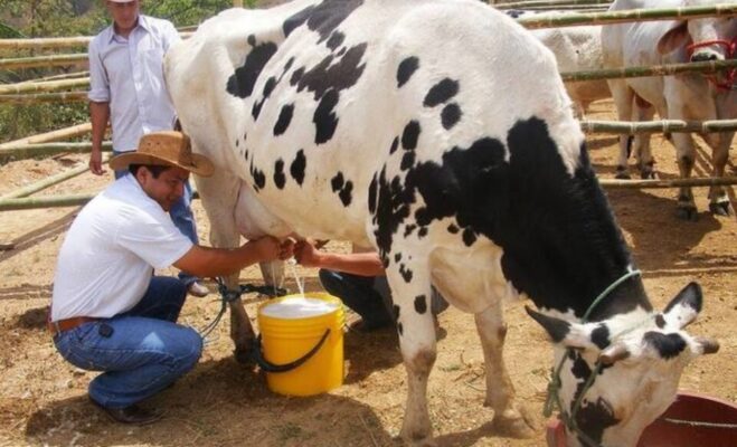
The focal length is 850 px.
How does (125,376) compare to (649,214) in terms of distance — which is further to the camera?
(649,214)

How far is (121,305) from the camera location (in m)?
4.15

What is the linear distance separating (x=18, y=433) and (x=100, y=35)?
270 cm

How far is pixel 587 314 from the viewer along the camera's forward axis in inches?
119

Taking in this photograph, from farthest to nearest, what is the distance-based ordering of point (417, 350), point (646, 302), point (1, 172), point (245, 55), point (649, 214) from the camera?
point (1, 172) → point (649, 214) → point (245, 55) → point (417, 350) → point (646, 302)

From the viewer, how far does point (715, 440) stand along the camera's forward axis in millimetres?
3447

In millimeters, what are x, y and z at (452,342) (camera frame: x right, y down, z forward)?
(496, 704, 4996)

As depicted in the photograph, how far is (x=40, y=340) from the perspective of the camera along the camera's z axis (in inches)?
211

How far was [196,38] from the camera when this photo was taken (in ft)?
16.6

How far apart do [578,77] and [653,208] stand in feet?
6.47

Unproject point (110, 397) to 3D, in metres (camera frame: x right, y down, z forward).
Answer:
(-1.28, 0.86, 4.18)

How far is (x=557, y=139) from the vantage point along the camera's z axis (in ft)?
10.4

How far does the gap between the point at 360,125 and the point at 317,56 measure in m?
0.62

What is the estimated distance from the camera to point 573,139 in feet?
10.4

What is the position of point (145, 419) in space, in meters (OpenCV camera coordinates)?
(-1.12, 0.99, 4.25)

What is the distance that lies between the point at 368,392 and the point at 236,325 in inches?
38.2

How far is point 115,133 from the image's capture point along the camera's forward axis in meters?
5.65

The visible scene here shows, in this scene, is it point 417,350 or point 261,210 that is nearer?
point 417,350

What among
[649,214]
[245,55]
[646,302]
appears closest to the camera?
[646,302]

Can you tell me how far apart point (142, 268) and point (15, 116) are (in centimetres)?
932

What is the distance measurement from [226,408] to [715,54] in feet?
15.0

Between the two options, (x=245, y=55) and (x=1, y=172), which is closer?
(x=245, y=55)

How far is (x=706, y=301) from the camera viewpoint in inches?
214
